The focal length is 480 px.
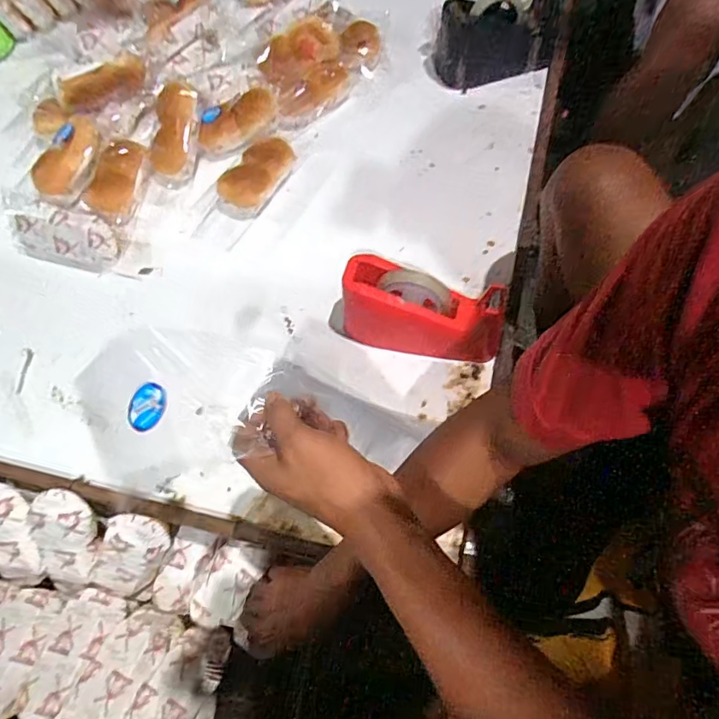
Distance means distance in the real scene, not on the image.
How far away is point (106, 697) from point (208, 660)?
0.107 m

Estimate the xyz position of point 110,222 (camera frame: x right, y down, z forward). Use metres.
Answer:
(-0.378, -0.205, 0.792)

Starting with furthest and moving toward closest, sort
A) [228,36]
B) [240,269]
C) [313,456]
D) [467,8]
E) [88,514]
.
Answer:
[228,36]
[467,8]
[240,269]
[88,514]
[313,456]

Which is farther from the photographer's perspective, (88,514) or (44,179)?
(44,179)

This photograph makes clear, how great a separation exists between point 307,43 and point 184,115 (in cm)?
24.6

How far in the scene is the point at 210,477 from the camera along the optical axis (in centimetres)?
59.5

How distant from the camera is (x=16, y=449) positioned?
64.3 centimetres

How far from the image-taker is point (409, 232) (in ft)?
2.650

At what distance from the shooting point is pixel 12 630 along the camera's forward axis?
0.575 metres

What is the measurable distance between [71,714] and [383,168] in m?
0.868

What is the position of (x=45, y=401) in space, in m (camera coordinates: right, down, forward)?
(-0.415, 0.060, 0.673)

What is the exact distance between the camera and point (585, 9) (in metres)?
0.967

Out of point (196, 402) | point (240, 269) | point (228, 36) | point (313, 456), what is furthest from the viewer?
point (228, 36)

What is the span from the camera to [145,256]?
77.6 cm

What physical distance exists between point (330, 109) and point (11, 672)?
92.2cm

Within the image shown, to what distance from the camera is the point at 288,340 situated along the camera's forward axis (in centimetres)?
68.0

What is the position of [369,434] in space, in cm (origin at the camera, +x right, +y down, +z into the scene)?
(1.4, 9.3, 58.5)

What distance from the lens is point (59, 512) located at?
571 millimetres

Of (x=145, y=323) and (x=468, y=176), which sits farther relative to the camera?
(x=468, y=176)

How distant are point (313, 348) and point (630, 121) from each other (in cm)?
67.1

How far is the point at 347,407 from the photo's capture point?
0.613 metres

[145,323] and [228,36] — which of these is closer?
[145,323]

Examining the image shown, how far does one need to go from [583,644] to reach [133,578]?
0.504 m
